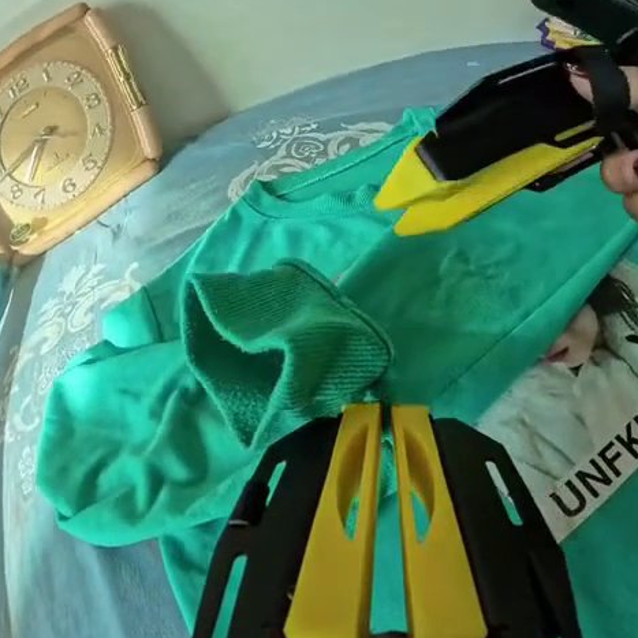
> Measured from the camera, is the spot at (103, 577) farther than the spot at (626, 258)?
No.
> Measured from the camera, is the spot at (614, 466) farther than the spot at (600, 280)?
No.
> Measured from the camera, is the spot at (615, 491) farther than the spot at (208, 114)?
No.
